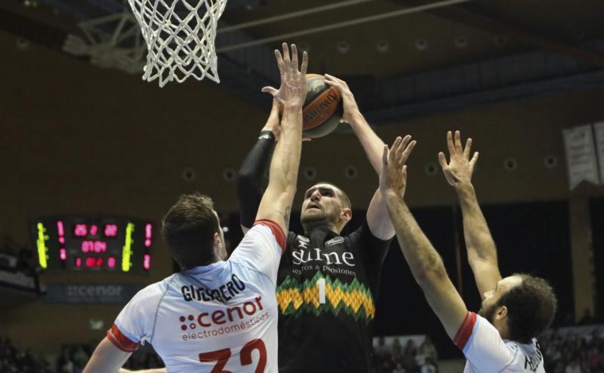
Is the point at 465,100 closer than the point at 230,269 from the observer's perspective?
No

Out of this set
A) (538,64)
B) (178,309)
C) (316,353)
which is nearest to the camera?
(178,309)

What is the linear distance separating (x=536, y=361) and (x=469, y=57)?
50.3ft

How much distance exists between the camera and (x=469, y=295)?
18.4 m

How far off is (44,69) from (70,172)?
2107mm

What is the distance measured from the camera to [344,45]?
18.4 metres

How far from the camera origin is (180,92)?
19.2 metres

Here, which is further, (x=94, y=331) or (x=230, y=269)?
(x=94, y=331)

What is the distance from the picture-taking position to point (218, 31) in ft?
49.6

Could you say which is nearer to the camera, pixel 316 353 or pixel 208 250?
pixel 208 250

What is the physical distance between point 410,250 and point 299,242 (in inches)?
39.3

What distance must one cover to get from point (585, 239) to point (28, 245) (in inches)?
432

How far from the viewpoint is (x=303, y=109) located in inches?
173

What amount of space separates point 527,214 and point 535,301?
15468 millimetres

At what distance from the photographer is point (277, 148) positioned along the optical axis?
3.74 m

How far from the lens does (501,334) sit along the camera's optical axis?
3799 mm

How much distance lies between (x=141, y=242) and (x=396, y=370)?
561cm

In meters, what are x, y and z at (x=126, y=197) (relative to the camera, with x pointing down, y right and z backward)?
(0.22, -3.55, -18.94)

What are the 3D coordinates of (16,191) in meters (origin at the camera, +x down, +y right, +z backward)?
(0.09, -5.63, -18.48)

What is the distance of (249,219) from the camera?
417 centimetres

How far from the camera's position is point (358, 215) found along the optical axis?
61.5ft

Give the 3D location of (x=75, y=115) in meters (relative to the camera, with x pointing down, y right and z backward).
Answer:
(-1.43, -4.55, -18.78)

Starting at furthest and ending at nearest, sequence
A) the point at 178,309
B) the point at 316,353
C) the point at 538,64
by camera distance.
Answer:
the point at 538,64
the point at 316,353
the point at 178,309
